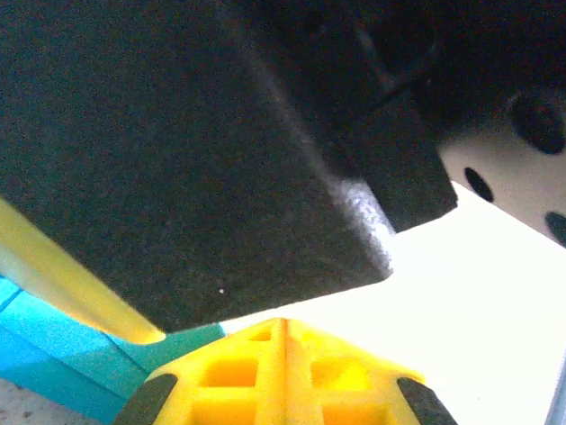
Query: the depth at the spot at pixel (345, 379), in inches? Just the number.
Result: 2.9
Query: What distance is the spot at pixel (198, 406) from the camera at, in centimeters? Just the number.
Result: 5.8
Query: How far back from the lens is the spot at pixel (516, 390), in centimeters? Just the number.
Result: 14.0
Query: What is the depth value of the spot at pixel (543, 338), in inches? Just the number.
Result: 6.1
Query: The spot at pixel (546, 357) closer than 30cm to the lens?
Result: yes
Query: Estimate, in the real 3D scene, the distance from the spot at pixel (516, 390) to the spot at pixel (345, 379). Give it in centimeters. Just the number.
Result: 11.1
